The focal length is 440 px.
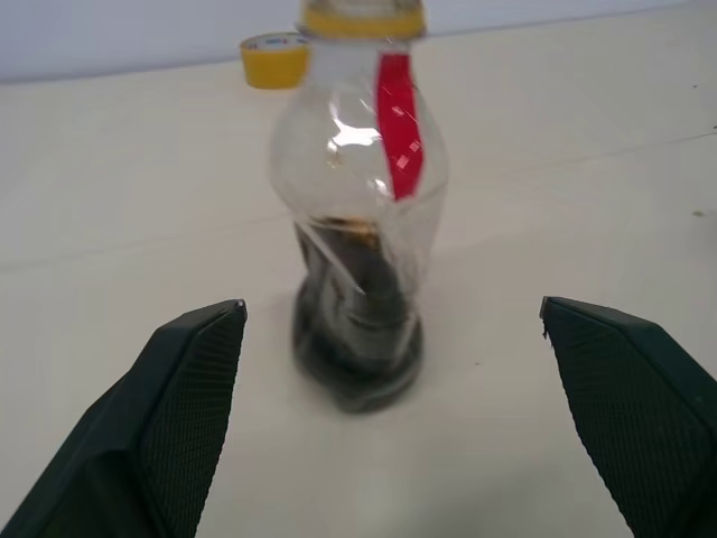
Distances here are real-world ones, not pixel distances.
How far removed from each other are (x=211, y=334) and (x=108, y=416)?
2.3 centimetres

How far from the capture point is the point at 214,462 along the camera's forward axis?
82mm

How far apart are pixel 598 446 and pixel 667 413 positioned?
0.02 metres

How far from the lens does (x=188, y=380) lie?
0.07m

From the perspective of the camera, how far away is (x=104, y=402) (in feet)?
0.21

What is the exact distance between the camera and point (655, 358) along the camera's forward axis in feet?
0.23

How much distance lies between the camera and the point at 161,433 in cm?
6.2

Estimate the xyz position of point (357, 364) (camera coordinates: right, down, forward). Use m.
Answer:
(0.000, 0.035, 0.169)

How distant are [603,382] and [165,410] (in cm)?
7.4

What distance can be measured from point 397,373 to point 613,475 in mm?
106

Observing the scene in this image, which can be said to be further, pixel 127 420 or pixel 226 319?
pixel 226 319

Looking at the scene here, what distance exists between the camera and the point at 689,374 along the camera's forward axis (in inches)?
2.57

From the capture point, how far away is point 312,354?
0.18 metres

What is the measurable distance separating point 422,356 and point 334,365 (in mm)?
43

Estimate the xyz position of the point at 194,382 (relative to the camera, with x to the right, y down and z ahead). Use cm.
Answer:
(-2.7, 1.8, 7.2)

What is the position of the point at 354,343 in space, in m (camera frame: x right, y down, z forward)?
(-0.001, 0.026, 0.164)

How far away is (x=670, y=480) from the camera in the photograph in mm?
64

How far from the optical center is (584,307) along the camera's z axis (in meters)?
0.09

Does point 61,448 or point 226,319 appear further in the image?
point 226,319
